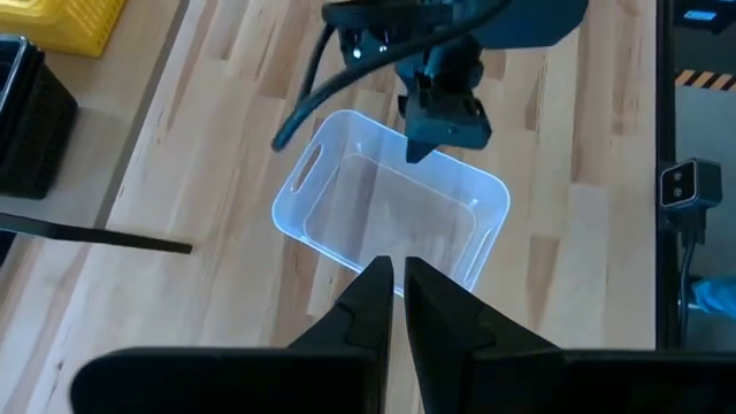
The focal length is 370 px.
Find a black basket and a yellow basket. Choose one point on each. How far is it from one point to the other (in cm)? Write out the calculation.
Black basket: pixel (37, 101), depth ~ 26.7 cm
Yellow basket: pixel (64, 24), depth ~ 28.4 cm
Gap across the image ~ 6.5 cm
Depth gap = 28.4 - 26.7 = 1.7 cm
Total distance = sqrt(gap across the image**2 + depth gap**2) = sqrt(6.5**2 + 1.7**2) = 6.7 cm
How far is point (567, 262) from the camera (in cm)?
41.1
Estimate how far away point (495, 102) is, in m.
0.464
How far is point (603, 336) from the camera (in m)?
0.390
